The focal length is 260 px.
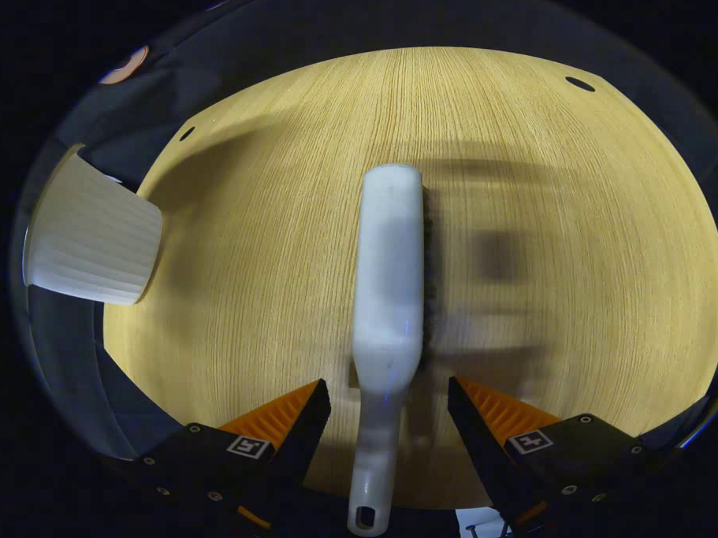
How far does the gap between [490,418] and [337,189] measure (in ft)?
0.65

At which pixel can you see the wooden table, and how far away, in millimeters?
[546, 221], 144 millimeters

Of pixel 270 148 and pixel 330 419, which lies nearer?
pixel 330 419

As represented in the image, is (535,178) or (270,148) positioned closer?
(535,178)

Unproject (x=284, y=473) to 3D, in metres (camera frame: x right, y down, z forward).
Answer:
(-0.029, 0.081, 0.061)

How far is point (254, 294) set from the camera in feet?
0.63

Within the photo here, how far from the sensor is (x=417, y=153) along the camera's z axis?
18.9cm

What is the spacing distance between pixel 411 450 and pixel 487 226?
0.18 m

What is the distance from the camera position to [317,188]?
8.05 inches

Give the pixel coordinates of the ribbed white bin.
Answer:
(89, 237)

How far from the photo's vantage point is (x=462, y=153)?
0.584ft

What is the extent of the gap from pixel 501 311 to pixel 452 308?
0.03 meters

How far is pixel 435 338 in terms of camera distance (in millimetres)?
144

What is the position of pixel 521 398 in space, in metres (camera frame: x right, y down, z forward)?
(0.098, 0.087, 0.116)

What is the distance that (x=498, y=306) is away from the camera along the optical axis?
5.47 inches

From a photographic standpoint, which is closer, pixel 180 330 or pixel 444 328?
pixel 444 328

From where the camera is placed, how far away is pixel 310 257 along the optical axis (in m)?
0.19

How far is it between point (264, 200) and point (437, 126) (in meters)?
0.17

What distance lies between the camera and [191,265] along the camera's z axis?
22.8 centimetres

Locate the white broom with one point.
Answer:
(388, 276)
